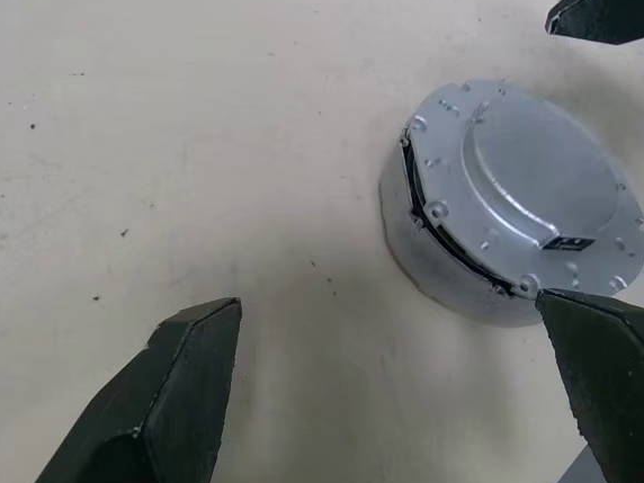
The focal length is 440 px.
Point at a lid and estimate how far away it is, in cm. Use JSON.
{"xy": [530, 194], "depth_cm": 13.7}
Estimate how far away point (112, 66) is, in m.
0.153
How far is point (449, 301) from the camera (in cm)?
14.4
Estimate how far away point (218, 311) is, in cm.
8.7
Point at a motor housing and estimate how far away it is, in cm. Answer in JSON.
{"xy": [429, 273], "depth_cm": 14.1}
